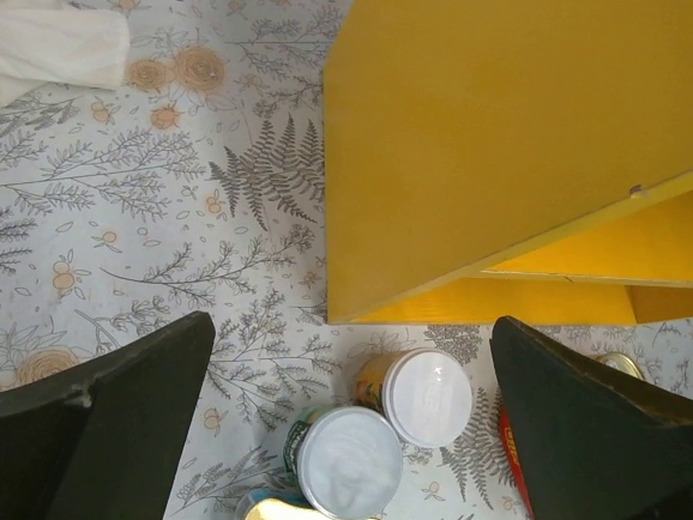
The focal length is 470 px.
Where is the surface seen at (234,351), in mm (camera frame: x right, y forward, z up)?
(-83, 347, -68)

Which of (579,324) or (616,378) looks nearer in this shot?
(616,378)

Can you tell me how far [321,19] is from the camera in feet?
1.480

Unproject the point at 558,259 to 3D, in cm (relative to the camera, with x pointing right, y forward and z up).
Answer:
(10.4, 22.5, 0.0)

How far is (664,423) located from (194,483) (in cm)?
32.0

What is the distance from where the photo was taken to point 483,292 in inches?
16.73

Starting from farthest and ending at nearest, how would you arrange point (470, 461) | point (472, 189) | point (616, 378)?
point (470, 461)
point (472, 189)
point (616, 378)

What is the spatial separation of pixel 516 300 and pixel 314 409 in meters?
0.220

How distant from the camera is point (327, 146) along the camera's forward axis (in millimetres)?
406

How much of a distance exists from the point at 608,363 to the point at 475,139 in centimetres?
32.3

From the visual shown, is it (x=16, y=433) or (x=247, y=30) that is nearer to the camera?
(x=16, y=433)

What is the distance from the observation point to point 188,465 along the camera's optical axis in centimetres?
31.8

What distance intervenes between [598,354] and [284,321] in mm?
324

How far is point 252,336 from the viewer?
0.355 meters

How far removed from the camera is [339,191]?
1.200 ft

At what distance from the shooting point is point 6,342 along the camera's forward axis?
0.302 m

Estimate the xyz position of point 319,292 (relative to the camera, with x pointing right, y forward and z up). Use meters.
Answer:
(-0.022, 0.382, -0.027)

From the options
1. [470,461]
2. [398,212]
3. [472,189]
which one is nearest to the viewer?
[472,189]

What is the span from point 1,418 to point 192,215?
308mm

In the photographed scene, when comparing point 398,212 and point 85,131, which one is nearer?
point 398,212

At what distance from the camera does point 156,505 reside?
0.112 m

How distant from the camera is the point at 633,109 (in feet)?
0.409

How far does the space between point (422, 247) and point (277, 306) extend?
168mm
